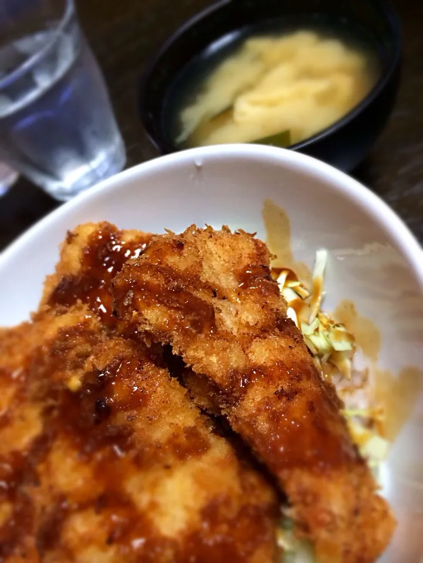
Query: What depth does the camera see the green vegetable piece in soup @ (276, 139) at?
Result: 33.4 cm
Query: Width of the fried chicken cutlet @ (91, 267) please.
Result: 3.8 cm
Query: please estimate depth for the fried chicken cutlet @ (91, 267)
Result: 29.8 cm
